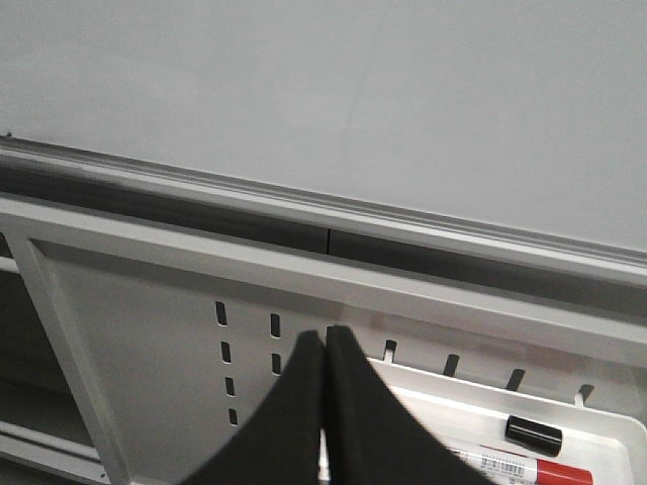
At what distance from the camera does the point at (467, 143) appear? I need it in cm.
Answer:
23.2 centimeters
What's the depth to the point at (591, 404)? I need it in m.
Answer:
0.324 meters
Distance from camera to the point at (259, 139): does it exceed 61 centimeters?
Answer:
no
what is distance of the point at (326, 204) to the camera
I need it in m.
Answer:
0.270 meters
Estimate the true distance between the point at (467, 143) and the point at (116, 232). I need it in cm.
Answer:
22.1 centimeters
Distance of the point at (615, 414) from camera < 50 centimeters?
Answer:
yes
